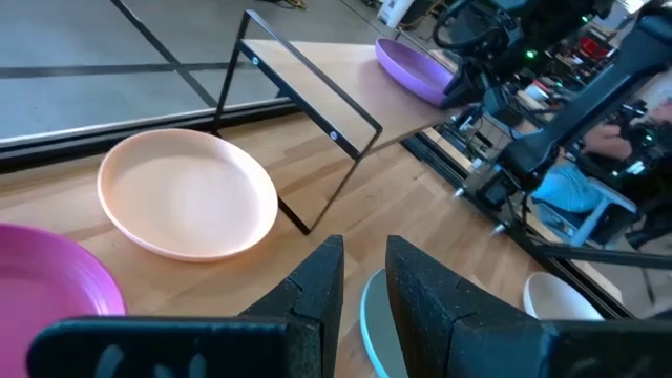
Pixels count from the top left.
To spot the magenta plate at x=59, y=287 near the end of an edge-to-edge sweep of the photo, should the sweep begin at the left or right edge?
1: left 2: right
2: right
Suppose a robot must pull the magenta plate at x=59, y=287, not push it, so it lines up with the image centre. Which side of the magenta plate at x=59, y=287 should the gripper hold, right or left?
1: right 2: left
1: right
